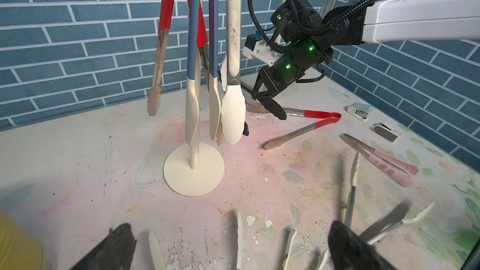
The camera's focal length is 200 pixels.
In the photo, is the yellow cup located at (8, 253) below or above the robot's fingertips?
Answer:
below
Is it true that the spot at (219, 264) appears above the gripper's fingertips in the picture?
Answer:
no
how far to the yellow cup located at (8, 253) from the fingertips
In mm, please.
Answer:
307 mm
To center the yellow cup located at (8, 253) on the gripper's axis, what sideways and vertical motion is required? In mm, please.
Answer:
left by 257 mm, then down by 152 mm
